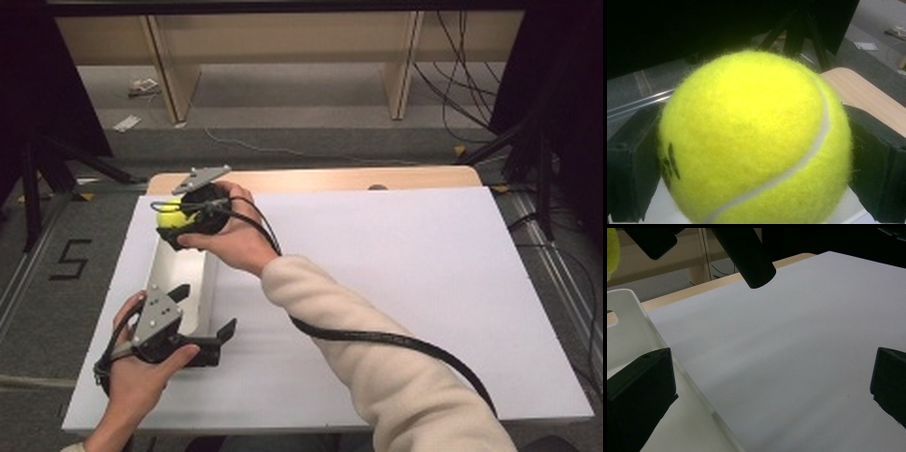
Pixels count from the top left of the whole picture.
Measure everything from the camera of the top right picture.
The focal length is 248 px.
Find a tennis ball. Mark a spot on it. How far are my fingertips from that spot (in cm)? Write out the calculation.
Where the fingertips would meet: at (746, 115), depth ≈ 11.2 cm
Tennis ball: at (754, 143), depth ≈ 6.4 cm
Ahead = object depth − fingertip depth = 6.4 − 11.2 = -4.8 cm
Right of the fingertips ≈ -0.2 cm
Down from the fingertips ≈ 0.5 cm
Straight-line distance = √(ahead² + right² + down²) = √((-4.8)² + (-0.2)² + 0.5²) = 4.8 cm
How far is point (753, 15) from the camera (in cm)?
136.2
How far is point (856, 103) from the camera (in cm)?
38.2
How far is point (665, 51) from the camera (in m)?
1.26
